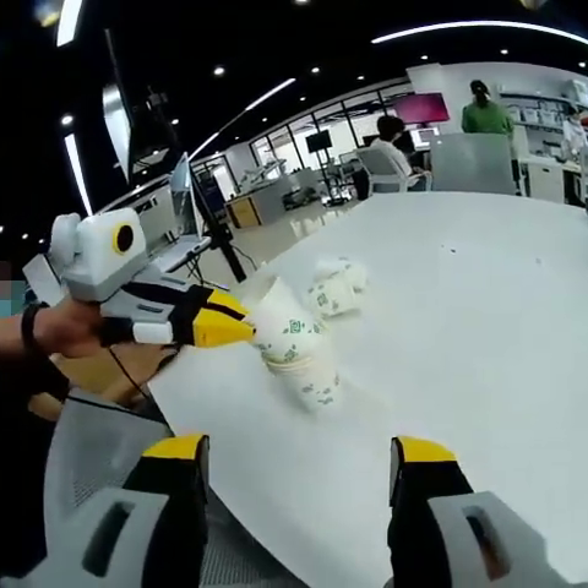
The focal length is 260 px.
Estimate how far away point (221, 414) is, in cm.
33.2
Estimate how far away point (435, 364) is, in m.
0.282
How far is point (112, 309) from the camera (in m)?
0.169
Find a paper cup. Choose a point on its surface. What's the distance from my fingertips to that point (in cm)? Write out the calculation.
Where the fingertips would meet: at (319, 419), depth ≈ 12.8 cm
Paper cup: at (289, 331), depth ≈ 22.0 cm
Ahead = object depth - fingertip depth = 22.0 - 12.8 = 9.2 cm
Right of the fingertips ≈ -1.9 cm
Down from the fingertips ≈ -4.0 cm
Total distance = sqrt(ahead^2 + right^2 + down^2) = sqrt(9.2^2 + (-1.9)^2 + (-4.0)^2) = 10.2 cm
